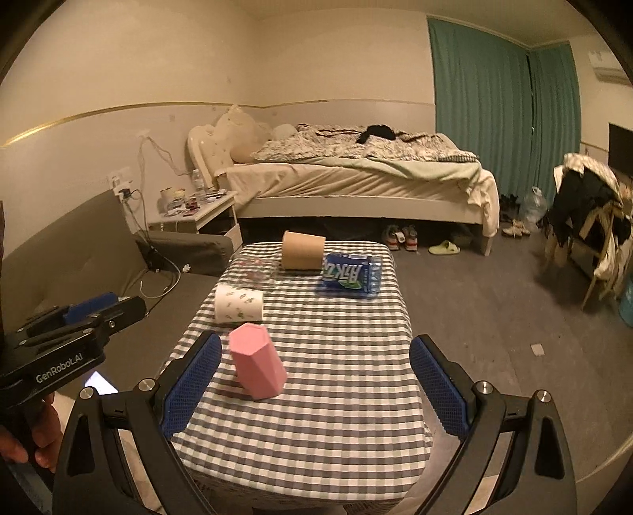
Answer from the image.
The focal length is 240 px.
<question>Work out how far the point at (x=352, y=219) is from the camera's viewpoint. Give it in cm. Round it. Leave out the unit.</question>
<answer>181</answer>
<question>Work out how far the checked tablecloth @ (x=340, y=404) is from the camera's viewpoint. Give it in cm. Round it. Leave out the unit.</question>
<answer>28</answer>
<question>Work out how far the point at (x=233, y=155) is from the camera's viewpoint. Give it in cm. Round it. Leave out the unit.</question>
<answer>173</answer>
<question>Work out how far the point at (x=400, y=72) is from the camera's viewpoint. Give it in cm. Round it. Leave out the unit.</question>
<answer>202</answer>
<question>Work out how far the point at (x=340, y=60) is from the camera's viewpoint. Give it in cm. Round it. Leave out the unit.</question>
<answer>206</answer>
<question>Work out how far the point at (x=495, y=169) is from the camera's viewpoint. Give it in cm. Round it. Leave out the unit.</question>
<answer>237</answer>
